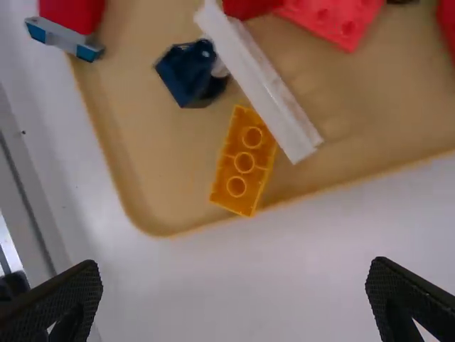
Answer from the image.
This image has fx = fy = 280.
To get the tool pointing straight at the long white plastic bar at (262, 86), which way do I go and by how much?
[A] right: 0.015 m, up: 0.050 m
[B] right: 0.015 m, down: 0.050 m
A

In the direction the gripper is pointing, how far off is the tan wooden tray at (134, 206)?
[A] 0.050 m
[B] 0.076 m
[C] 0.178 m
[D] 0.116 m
D

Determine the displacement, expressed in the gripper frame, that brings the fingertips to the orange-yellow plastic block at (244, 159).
right: 0.007 m, up: 0.004 m, forward: 0.090 m

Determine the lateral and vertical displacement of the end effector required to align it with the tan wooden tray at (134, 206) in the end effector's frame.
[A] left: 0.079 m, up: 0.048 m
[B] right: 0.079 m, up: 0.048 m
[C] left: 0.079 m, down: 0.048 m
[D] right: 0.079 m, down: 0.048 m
C

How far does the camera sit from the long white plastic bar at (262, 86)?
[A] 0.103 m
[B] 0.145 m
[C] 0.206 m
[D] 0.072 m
B

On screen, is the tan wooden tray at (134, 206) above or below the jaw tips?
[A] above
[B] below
A

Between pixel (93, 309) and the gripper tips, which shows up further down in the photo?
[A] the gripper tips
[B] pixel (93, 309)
B

